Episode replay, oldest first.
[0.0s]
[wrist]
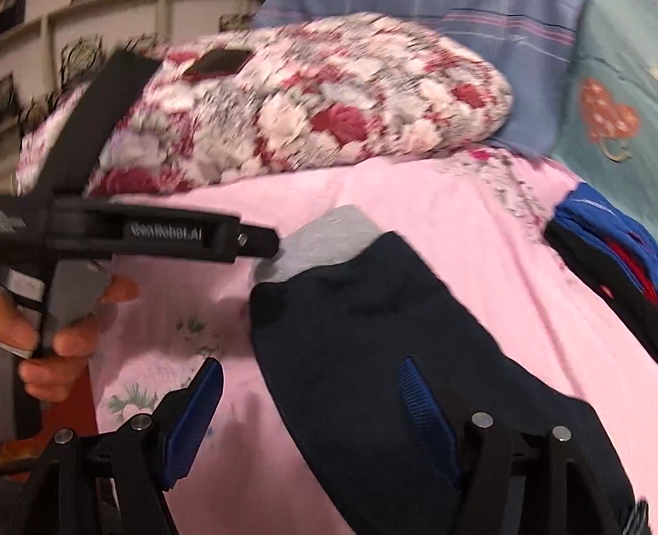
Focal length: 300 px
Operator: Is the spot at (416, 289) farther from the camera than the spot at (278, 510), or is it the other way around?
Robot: the spot at (416, 289)
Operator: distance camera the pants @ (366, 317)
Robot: 18.1 cm
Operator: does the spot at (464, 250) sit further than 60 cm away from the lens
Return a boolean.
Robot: false
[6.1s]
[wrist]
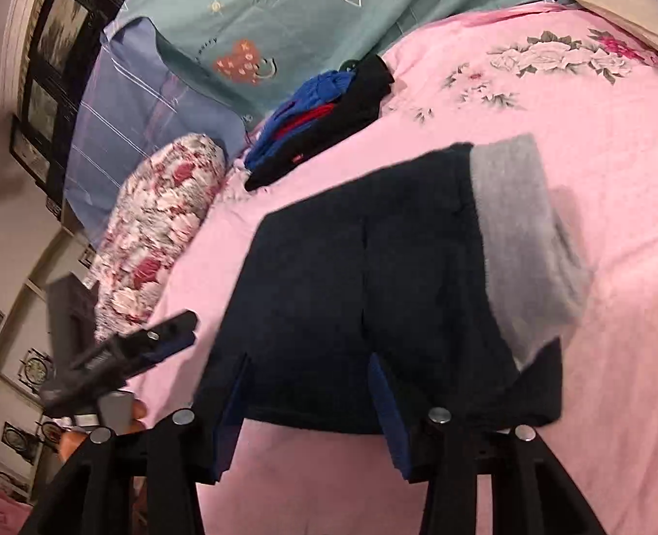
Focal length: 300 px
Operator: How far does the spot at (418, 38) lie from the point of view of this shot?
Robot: 42.4 cm
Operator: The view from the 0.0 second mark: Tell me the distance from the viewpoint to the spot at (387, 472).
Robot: 11.8 cm
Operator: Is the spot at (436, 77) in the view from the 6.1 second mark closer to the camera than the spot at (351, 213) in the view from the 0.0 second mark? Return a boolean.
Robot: false
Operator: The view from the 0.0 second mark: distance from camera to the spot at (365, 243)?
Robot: 20.0 cm
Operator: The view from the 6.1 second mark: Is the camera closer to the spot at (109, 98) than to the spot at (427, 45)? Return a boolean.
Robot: false
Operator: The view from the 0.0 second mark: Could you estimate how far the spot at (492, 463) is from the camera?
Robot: 5.1 cm
